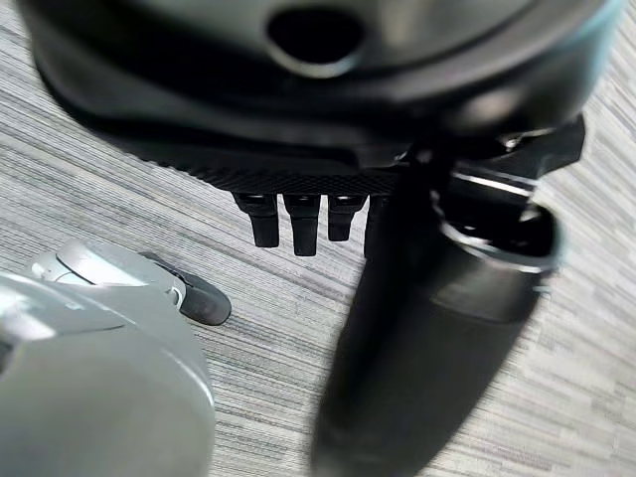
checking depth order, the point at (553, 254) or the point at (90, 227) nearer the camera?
the point at (553, 254)
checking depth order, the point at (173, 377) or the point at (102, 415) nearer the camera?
the point at (102, 415)
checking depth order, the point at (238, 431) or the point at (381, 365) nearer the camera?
the point at (381, 365)
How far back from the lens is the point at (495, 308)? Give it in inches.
2.6in
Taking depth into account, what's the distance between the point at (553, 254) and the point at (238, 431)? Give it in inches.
25.8in
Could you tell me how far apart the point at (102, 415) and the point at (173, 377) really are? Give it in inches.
1.4in
